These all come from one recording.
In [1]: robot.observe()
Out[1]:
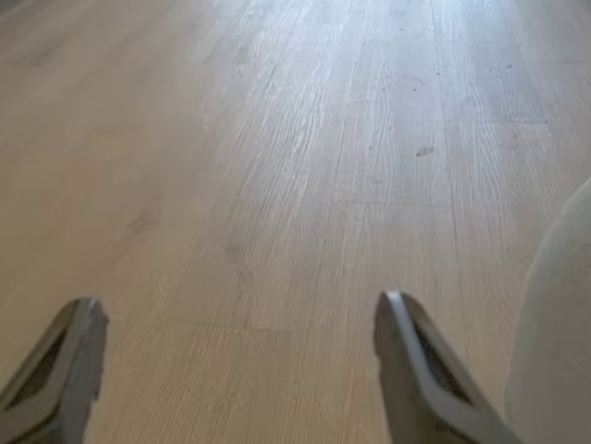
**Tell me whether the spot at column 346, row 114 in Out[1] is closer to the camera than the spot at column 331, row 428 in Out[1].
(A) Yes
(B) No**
B

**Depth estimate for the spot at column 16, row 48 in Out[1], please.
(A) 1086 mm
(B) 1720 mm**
B

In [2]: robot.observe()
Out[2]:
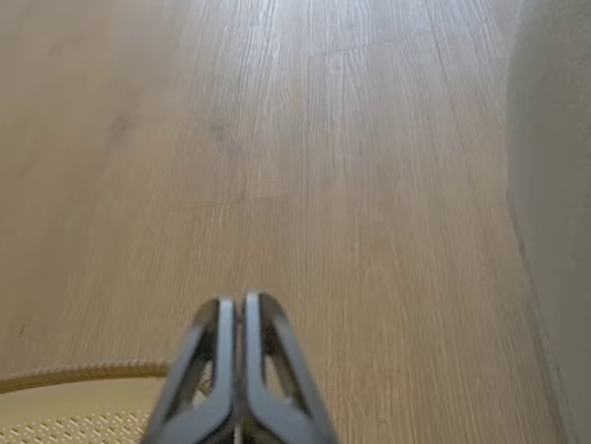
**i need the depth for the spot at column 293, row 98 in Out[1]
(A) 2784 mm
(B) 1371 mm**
B

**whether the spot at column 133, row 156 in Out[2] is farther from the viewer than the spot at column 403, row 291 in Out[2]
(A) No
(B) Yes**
B

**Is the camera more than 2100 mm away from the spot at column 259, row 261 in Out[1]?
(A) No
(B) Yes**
A

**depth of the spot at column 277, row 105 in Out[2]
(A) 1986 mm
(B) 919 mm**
B

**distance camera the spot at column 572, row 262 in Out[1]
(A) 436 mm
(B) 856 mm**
A

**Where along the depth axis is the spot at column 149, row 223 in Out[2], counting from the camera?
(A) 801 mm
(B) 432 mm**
A

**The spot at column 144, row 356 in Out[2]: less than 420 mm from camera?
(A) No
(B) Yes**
A

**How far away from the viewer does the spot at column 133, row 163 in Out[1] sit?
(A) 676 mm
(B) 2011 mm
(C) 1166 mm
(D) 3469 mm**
C

